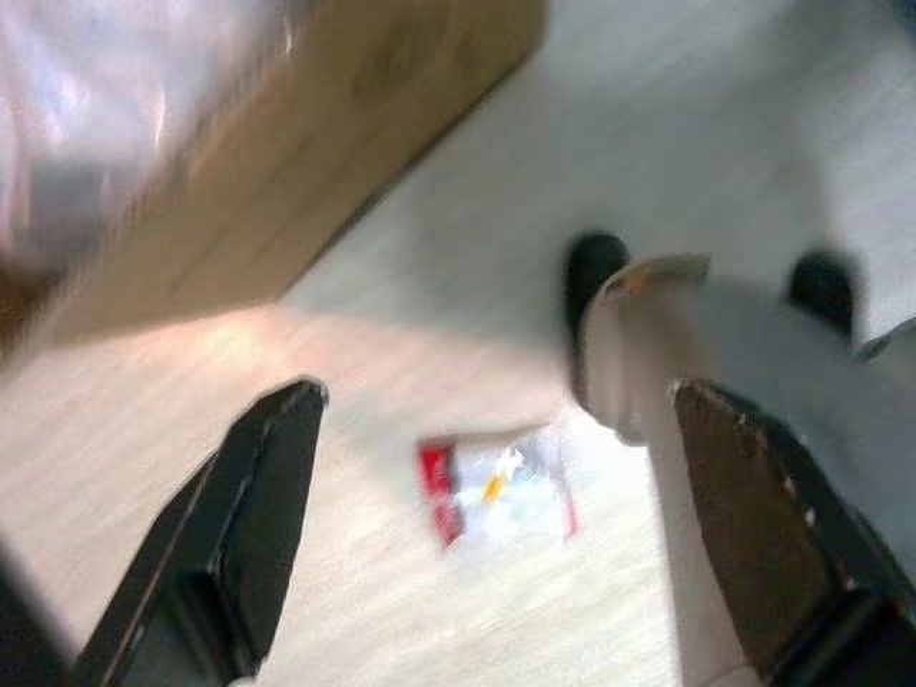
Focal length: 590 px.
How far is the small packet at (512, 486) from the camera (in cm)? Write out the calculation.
Actual span ≈ 15.2 cm
Opposite edges: (427, 497), (565, 480)
Span in the image = √((565 − 427)² + (497 − 480)²) = 139 px
Depth = focal length × actual span ÷ span in the image = 590 × 15.2 ÷ 139 = 64.5 cm
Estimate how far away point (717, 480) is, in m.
0.096
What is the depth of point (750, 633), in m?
0.082
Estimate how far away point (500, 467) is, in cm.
62.5
